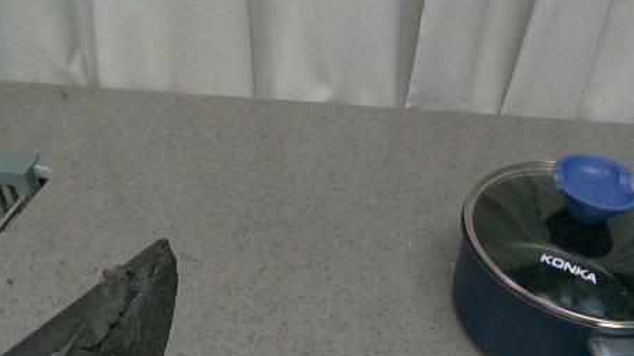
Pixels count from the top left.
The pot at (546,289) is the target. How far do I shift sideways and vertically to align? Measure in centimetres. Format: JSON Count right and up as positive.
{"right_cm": 11.3, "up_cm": -18.4}
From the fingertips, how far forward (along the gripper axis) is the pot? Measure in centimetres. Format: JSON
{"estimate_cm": 18.9}
